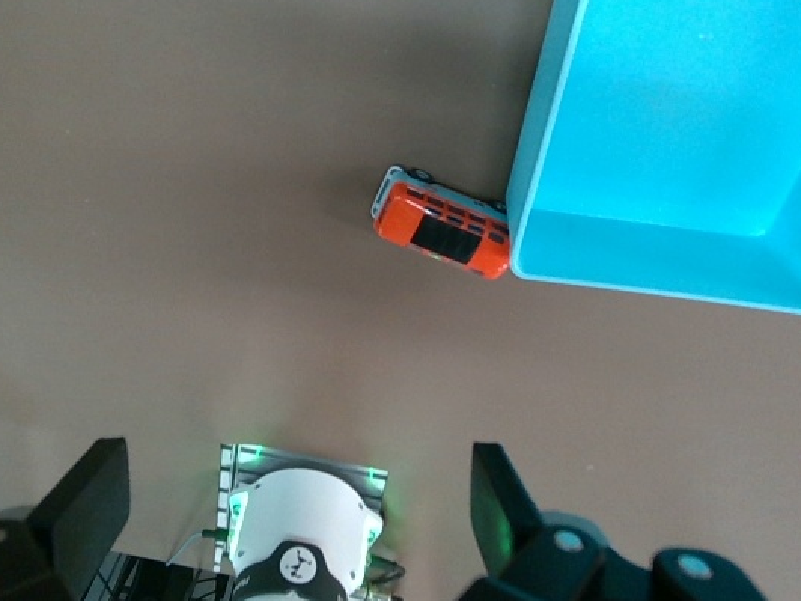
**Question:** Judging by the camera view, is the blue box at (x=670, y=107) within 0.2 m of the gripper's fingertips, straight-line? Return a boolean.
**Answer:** false

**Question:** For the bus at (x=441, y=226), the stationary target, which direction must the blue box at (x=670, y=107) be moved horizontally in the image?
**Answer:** left

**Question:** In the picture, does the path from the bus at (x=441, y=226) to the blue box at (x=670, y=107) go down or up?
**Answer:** up

